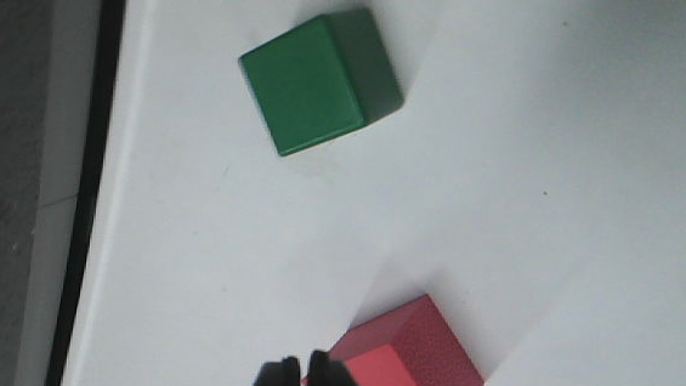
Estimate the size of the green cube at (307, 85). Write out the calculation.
Real span ≈ 6.3 cm
Endpoints: (260, 106), (385, 52)
Apparent span = √((385 - 260)² + (106 - 52)²) = 136 px
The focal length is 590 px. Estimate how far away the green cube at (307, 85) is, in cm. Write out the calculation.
Depth = focal length · real span / apparent span = 590 · 6.3 / 136 = 27.3 cm
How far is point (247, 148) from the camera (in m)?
0.350
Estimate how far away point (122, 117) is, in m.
0.391
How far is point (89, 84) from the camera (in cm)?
35.4
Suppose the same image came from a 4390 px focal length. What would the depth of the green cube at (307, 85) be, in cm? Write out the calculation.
Depth = focal length · real span / apparent span = 4390 · 6.3 / 136 = 203.4 cm
